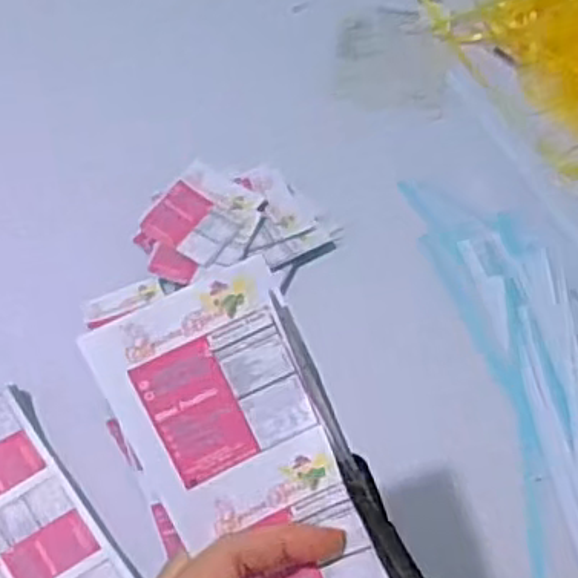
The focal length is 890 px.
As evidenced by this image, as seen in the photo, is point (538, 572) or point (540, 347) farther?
point (540, 347)

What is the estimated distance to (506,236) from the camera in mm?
671

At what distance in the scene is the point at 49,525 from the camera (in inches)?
20.20

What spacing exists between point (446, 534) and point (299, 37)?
0.486 metres

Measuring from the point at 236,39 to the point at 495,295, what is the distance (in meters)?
0.345

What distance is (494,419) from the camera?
1.889 ft

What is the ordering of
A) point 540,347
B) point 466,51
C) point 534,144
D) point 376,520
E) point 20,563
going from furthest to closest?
1. point 466,51
2. point 534,144
3. point 540,347
4. point 20,563
5. point 376,520

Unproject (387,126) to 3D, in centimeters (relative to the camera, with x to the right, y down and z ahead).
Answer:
(8.4, -13.5, 77.8)

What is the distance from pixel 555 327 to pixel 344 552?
32.4 centimetres

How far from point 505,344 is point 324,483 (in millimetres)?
305

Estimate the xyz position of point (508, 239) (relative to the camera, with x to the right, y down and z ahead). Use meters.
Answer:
(0.165, -0.036, 0.669)

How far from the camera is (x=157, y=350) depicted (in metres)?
0.331

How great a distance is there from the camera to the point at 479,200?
0.709m

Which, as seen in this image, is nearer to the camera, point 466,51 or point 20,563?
point 20,563

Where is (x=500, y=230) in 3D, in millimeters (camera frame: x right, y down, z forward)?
(161, -43, 677)

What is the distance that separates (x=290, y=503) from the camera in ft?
1.101

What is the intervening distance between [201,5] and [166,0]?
0.031 metres

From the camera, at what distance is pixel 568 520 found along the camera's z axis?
52.5cm

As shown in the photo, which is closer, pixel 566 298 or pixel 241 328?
pixel 241 328

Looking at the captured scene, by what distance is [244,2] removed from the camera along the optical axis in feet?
2.763

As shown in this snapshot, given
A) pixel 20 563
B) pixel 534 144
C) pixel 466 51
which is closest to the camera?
pixel 20 563

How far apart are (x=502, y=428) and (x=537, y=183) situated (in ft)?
0.732

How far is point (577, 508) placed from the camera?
0.528 metres
